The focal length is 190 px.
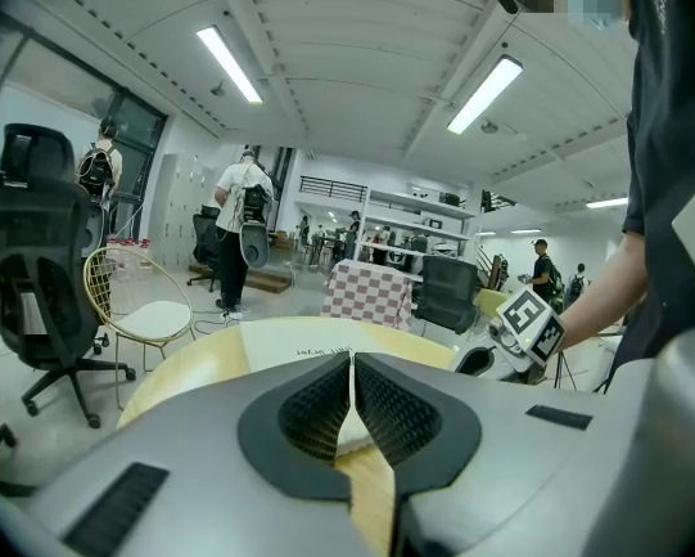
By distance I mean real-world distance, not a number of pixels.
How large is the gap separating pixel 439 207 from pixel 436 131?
127.5 cm

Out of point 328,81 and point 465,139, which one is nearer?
point 328,81

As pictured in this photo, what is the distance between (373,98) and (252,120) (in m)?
2.467

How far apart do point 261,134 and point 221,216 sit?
287.8 centimetres

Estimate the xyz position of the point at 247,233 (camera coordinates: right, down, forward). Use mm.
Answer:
(-996, -432, 1770)

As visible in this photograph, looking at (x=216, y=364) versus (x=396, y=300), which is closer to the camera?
(x=216, y=364)

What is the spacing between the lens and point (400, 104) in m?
2.040

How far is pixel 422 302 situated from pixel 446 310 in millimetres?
249

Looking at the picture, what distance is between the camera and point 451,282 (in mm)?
1591

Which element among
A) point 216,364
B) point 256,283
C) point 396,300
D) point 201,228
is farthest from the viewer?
point 256,283

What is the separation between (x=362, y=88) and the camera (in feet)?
6.048

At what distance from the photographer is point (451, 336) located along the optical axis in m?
2.497

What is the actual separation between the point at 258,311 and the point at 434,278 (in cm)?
196.9

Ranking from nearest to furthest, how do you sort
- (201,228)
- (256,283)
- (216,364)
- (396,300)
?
(216,364)
(396,300)
(201,228)
(256,283)

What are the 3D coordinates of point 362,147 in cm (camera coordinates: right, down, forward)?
(29.5, -258.8, 332.4)

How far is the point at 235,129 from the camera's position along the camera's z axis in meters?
3.219

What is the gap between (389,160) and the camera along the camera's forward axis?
341.7cm

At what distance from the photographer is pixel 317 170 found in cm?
514.3

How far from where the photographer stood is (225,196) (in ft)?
5.454

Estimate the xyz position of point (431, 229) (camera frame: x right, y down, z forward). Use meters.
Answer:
(1.372, -0.789, 2.952)

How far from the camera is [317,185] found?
17.152 feet

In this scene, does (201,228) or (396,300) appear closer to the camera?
(396,300)

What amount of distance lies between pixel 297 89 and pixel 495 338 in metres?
3.382
